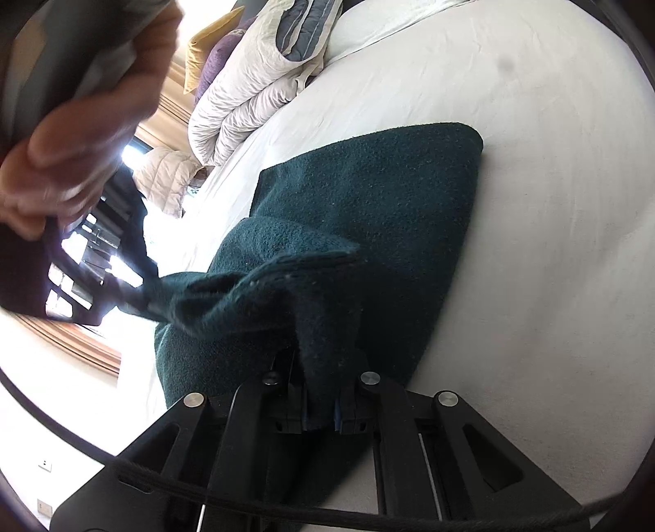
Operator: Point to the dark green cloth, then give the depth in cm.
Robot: 367,197, 13.3 cm
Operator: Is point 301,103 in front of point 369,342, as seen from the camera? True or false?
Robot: false
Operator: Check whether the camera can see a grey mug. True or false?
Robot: false
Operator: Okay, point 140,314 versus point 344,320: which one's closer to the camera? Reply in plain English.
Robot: Point 344,320 is nearer.
